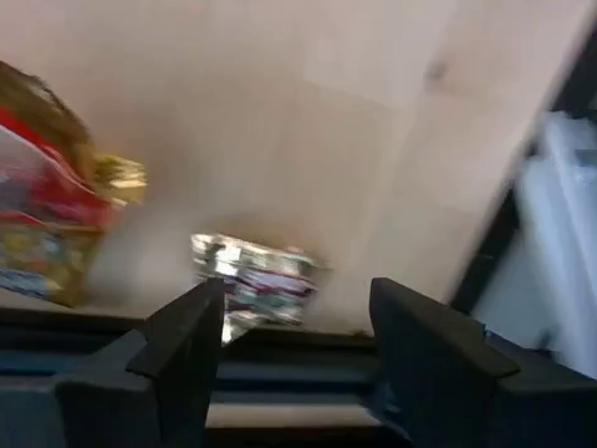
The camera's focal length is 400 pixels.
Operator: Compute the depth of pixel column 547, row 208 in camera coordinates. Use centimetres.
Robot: 14.0 cm.
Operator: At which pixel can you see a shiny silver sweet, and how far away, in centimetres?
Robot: column 258, row 280, 14.7 cm
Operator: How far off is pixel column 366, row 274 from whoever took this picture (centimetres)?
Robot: 16.7 cm.
